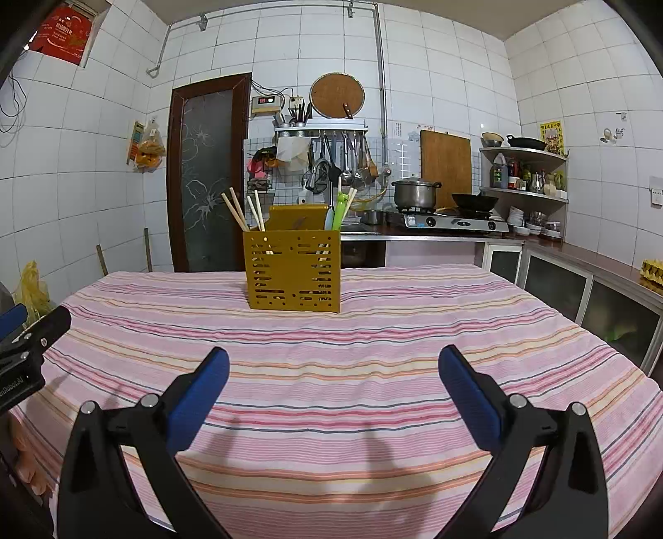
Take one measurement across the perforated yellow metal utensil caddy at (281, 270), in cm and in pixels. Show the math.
Actual span ≈ 14.9 cm
Endpoints: (246, 270), (339, 271)
Span in pixels = √((339 - 246)² + (271 - 270)²) = 93 px
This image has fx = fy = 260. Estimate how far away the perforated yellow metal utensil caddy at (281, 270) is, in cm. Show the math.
Distance from the camera = focal length · actual span / span in pixels = 260 · 14.9 / 93 = 41.7 cm
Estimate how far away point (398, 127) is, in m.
1.532
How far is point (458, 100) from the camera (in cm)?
147.4
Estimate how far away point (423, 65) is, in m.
1.383
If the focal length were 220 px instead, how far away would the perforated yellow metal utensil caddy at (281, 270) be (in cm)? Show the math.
Distance from the camera = focal length · actual span / span in pixels = 220 · 14.9 / 93 = 35.2 cm
